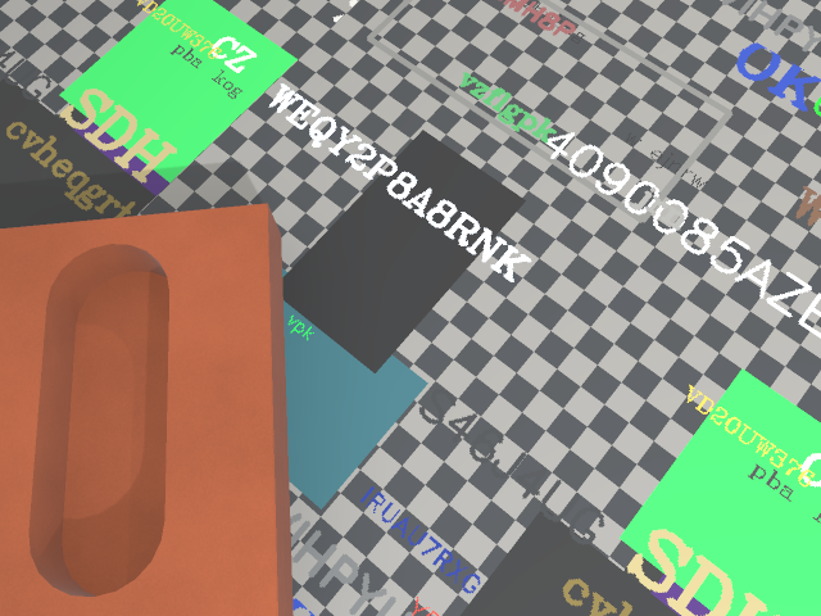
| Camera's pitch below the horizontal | 69° |
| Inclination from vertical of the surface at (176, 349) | 90° |
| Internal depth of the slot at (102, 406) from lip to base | 0.025 metres |
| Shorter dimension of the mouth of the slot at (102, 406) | 0.045 metres |
